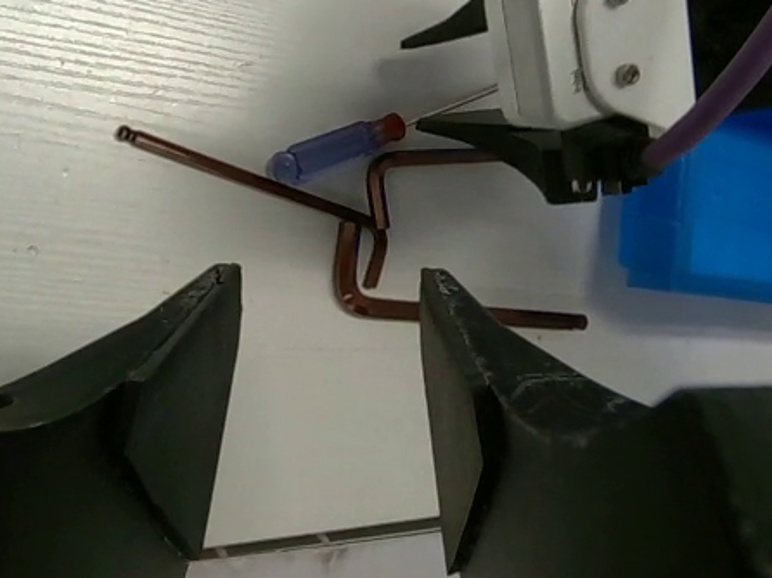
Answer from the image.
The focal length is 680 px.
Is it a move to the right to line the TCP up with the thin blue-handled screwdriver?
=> no
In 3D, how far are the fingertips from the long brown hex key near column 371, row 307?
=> 20.2 centimetres
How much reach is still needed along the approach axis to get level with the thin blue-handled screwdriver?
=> 13.8 centimetres
